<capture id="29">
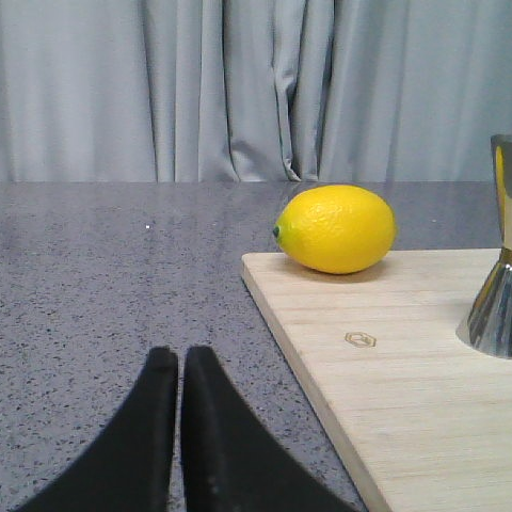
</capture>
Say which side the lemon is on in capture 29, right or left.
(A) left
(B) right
B
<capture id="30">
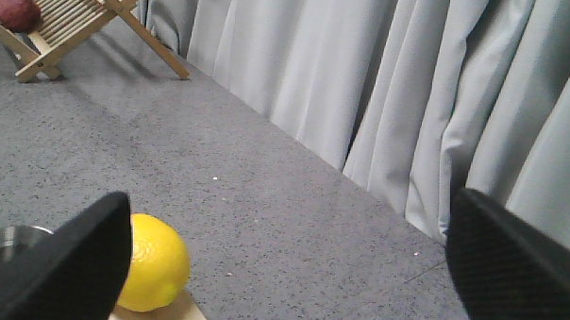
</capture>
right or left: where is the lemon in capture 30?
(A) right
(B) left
B
